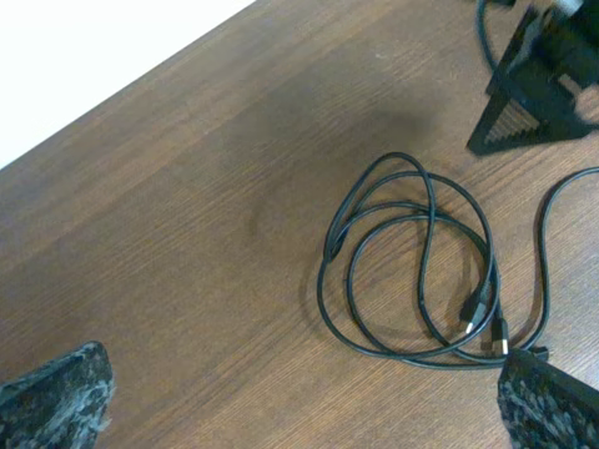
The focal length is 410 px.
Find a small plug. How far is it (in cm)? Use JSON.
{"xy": [499, 323], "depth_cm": 38.3}
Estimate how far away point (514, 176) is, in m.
0.429
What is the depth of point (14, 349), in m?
0.451
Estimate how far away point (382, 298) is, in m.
0.408
